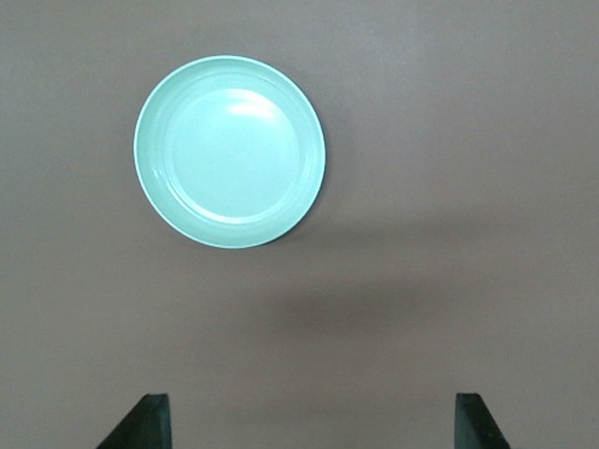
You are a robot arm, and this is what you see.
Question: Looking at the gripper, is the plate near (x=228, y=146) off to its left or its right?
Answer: left

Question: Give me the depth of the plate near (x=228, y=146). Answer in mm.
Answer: ~515 mm

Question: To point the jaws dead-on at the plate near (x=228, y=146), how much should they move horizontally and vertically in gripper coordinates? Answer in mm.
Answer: 113 mm to the left / 110 mm up

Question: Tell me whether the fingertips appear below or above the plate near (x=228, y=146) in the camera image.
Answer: below

